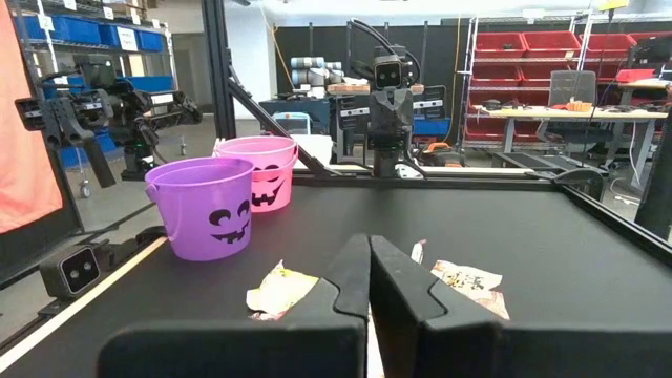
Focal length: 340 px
nearer the camera? the point at (482, 309) or the point at (145, 83) Answer: the point at (482, 309)
Give me the range from the camera to the point at (111, 221). Answer: approximately 2.64 m
What's the distance to the point at (305, 185) from the camera position? Answer: approximately 0.77 m
For the log: distance between the point at (305, 185) and the point at (9, 151)? Answer: approximately 2.10 m
Camera distance of the point at (9, 151)? Answer: approximately 1.89 m
